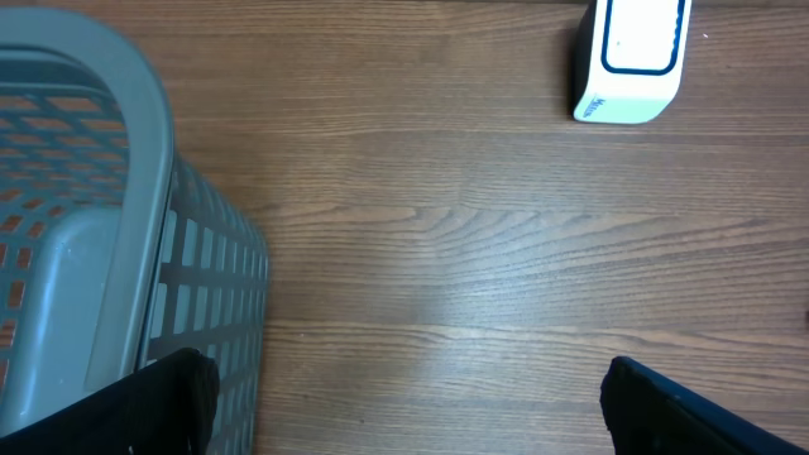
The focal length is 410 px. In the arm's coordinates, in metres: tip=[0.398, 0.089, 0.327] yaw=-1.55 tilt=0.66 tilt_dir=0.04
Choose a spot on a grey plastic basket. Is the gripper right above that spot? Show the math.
Grey plastic basket: at (135, 260)
Spot straight below the gripper: (407, 327)
Error right in the picture ≈ -0.100 m
Error up in the picture ≈ 0.032 m
Picture right, in the arm's axes = (cos(yaw), sin(yaw)) = (cos(-1.55), sin(-1.55)) = (0.021, -1.000)
Picture up, in the arm's axes = (-sin(yaw), cos(yaw)) = (1.000, 0.021)
Move = error right * picture right + error up * picture up = -0.100 * (0.021, -1.000) + 0.032 * (1.000, 0.021) = (0.030, 0.101) m
Target = tip + move = (0.398, 0.089) + (0.030, 0.101) = (0.428, 0.190) m
Length of the move = sqrt(0.030^2 + 0.101^2) = 0.105 m
Lined up (within 0.02 m)? 0.105 >= 0.02, so no
